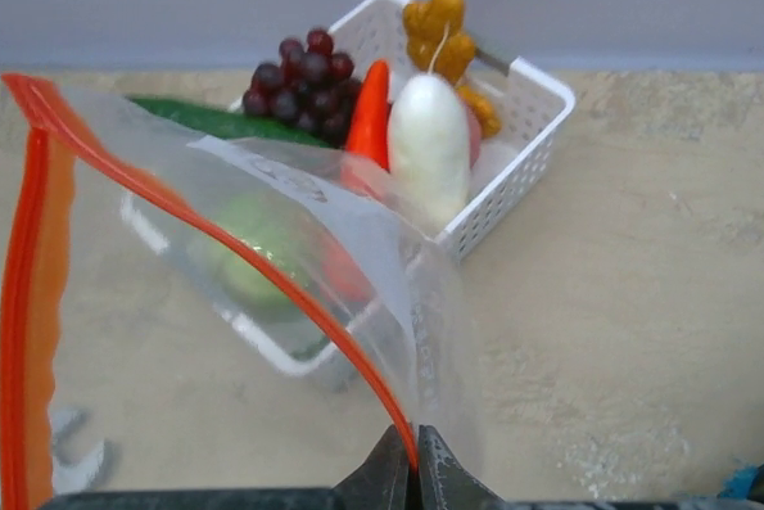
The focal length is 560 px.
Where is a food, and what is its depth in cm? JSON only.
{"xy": [304, 89], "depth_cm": 40.2}
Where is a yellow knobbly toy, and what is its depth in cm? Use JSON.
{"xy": [433, 16], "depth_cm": 42.2}
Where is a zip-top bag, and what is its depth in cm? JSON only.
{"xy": [153, 260], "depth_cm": 48.2}
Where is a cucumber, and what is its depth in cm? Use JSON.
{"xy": [229, 125], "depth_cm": 38.6}
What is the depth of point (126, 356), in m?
0.446
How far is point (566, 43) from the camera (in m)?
0.535
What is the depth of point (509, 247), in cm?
46.4
